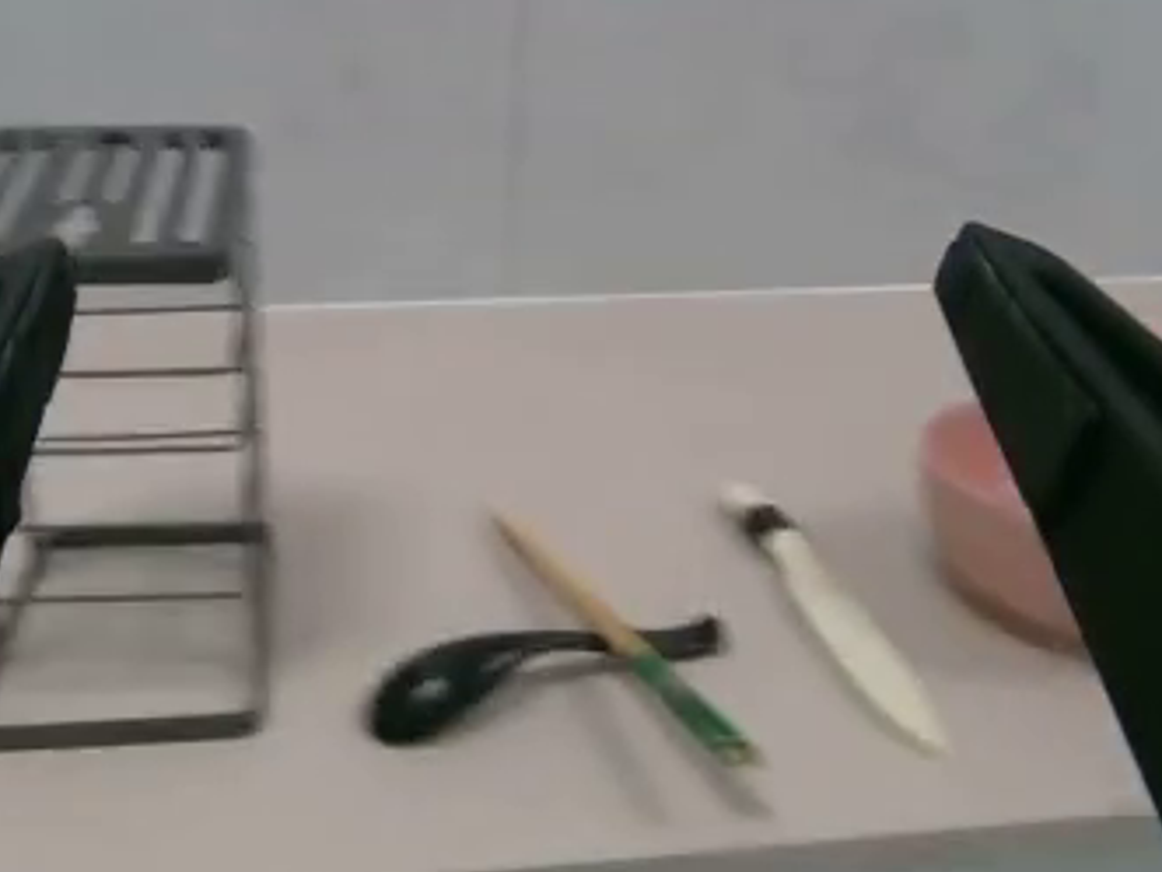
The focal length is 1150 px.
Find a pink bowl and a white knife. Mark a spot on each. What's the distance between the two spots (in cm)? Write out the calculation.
Pink bowl: pixel (992, 558), depth ≈ 50.0 cm
White knife: pixel (845, 628), depth ≈ 51.0 cm
Gap across the image ≈ 6.9 cm
Depth gap = 51.0 − 50.0 = 1.0 cm
Total distance = √(gap across the image² + depth gap²) = √(6.9² + 1.0²) = 7.0 cm
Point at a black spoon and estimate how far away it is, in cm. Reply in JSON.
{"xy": [449, 677], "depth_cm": 45.4}
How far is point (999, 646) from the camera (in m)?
0.51
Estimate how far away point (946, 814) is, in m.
0.41
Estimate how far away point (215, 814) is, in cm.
41.1
